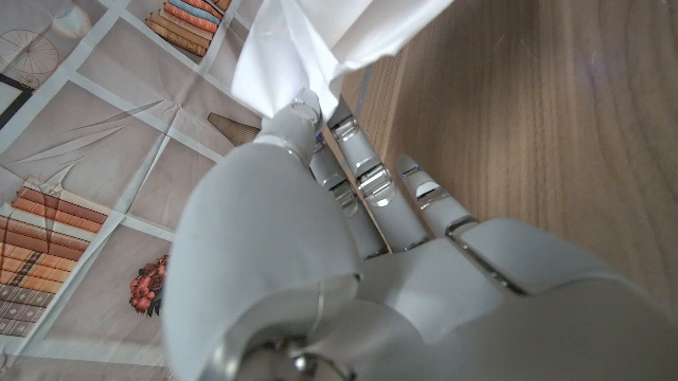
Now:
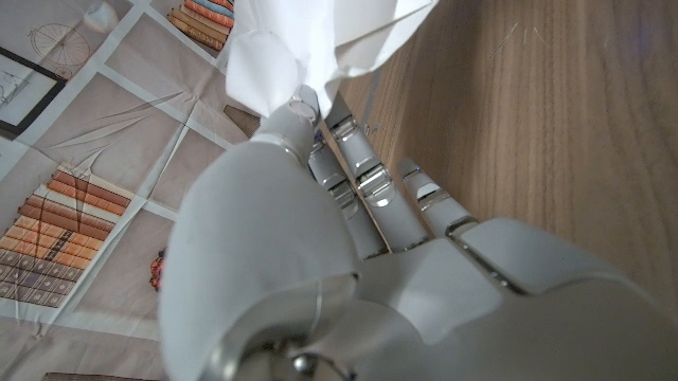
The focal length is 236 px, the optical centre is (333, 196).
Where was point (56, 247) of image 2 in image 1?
[23, 270]
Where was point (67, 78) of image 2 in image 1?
[34, 88]
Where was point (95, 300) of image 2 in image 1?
[68, 325]
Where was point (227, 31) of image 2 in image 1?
[210, 36]
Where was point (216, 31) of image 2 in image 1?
[199, 36]
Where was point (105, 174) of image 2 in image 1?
[78, 189]
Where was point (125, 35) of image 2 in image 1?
[99, 41]
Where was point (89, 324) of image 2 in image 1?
[61, 352]
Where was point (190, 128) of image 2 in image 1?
[171, 138]
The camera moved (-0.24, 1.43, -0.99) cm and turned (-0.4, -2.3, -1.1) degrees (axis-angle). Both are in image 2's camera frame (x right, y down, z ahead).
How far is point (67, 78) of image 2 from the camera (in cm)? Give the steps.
In image 1: (34, 88)
Lens distortion: small, but non-square pixels can throw off triangulation
Estimated depth: about 39.2 cm
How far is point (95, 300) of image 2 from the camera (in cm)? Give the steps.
In image 1: (68, 325)
Lens distortion: small, but non-square pixels can throw off triangulation
Estimated depth: about 38.2 cm
